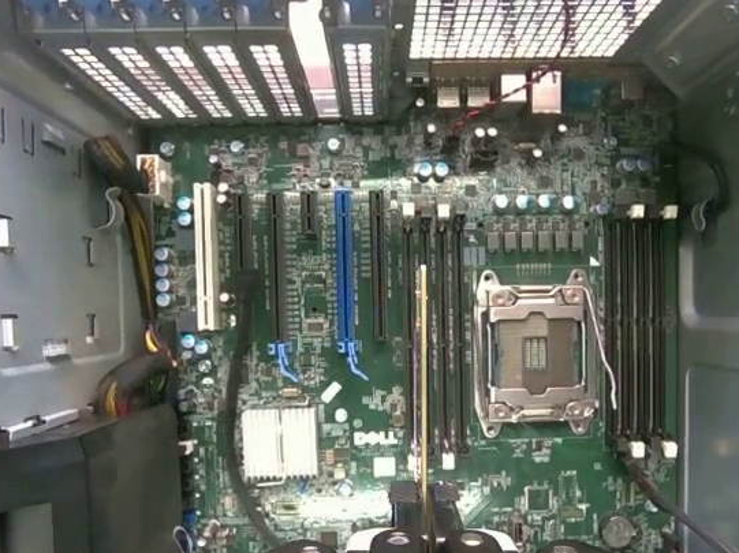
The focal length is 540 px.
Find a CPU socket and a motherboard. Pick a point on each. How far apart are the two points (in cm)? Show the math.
CPU socket: at (536, 358), depth ≈ 33.1 cm
Motherboard: at (463, 324), depth ≈ 33.0 cm
Gap across the image ≈ 4.9 cm
Depth gap = 33.1 − 33.0 = 0.1 cm
Total distance = √(gap across the image² + depth gap²) = √(4.9² + 0.1²) = 4.9 cm
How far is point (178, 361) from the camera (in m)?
0.32
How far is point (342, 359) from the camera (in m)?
0.33
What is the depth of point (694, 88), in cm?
27.2
